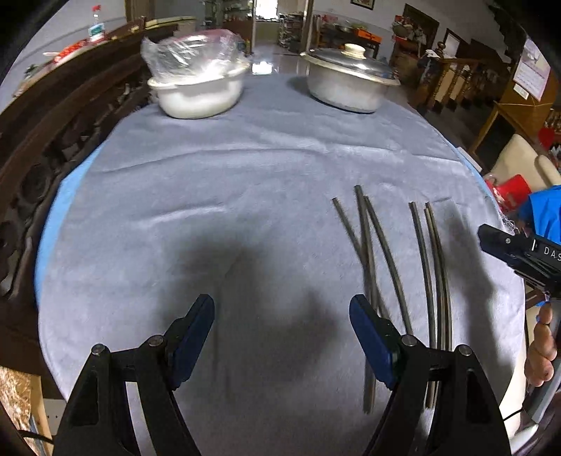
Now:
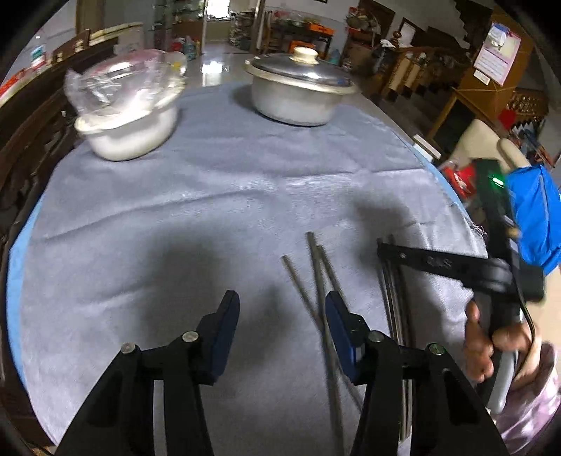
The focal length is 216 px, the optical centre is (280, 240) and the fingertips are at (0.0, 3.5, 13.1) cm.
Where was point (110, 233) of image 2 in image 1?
[174, 166]
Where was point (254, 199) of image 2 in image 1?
[310, 155]
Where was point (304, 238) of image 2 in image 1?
[352, 189]
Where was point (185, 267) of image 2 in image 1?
[245, 194]
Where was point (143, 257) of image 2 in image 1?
[205, 183]
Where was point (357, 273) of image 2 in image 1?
[399, 226]
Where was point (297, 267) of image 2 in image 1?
[345, 208]
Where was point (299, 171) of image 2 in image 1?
[349, 142]
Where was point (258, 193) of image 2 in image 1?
[313, 152]
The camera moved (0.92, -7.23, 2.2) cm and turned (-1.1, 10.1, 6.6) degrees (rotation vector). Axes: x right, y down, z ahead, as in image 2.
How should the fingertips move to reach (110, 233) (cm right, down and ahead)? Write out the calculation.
Same point in image 1: (174, 166)
Lens distortion: too large to triangulate
Depth ≈ 19.1 cm
Right of the camera ≈ -19.5 cm
Down from the camera ≈ -0.9 cm
Offset = (right, down, depth) - fingertips = (-19.5, -0.9, 19.1) - (0.0, 3.5, 13.1) = (-19.5, -4.4, 6.0) cm
Between the fingers? no
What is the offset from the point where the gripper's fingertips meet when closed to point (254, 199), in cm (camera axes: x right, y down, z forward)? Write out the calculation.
Same point in image 1: (310, 155)
Lens distortion: too large to triangulate
Depth ≈ 25.0 cm
Right of the camera ≈ -3.0 cm
Down from the camera ≈ -4.9 cm
Offset = (right, down, depth) - fingertips = (-3.0, -4.9, 25.0) - (0.0, 3.5, 13.1) = (-3.0, -8.4, 11.9) cm
Between the fingers? no
